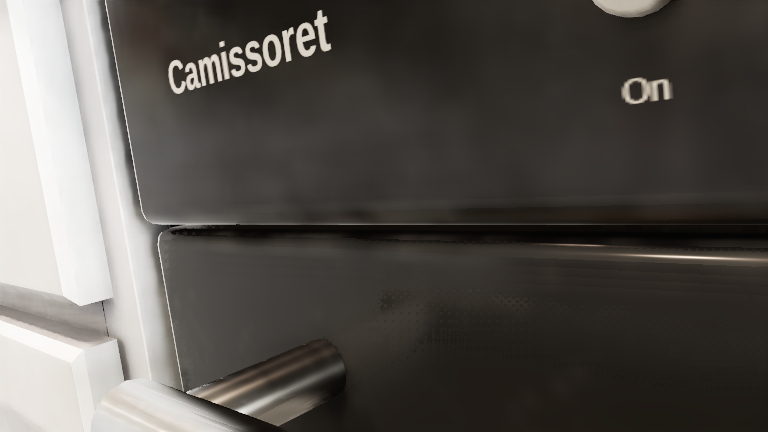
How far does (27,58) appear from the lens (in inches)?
9.78

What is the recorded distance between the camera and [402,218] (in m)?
0.15

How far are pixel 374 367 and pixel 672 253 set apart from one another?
87mm

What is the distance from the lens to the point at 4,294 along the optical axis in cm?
38.4

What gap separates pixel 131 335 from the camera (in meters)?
0.26

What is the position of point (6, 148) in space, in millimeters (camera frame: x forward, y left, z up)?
(277, 165, 29)

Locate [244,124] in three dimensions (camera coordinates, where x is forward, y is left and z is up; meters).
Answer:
(0.186, 0.041, 0.027)

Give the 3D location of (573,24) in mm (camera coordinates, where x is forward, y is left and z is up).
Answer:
(113, -34, 34)

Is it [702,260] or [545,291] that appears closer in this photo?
[702,260]

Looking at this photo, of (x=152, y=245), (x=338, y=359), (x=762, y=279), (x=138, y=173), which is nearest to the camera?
(x=762, y=279)

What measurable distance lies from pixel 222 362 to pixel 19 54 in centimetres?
14.5

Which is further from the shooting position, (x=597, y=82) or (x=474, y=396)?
(x=474, y=396)

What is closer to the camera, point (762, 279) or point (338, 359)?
point (762, 279)

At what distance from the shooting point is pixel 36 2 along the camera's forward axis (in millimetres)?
249

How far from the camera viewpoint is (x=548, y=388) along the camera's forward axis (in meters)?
0.13

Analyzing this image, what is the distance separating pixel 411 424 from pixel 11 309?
11.80 inches

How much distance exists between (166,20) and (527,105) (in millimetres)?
136

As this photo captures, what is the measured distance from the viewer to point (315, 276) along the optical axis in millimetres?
182

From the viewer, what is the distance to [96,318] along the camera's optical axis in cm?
28.8

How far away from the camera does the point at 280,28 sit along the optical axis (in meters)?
0.17

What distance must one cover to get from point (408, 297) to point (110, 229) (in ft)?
0.52

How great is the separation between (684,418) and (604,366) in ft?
0.05

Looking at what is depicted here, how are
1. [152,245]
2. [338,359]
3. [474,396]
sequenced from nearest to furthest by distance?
[474,396]
[338,359]
[152,245]
